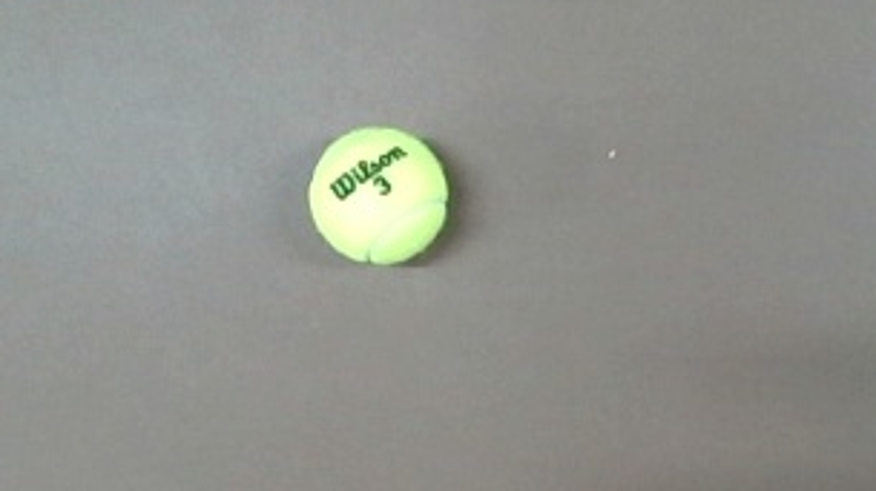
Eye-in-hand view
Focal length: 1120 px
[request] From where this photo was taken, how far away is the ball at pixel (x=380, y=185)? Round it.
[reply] 54 centimeters
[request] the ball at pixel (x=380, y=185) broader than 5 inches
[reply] No
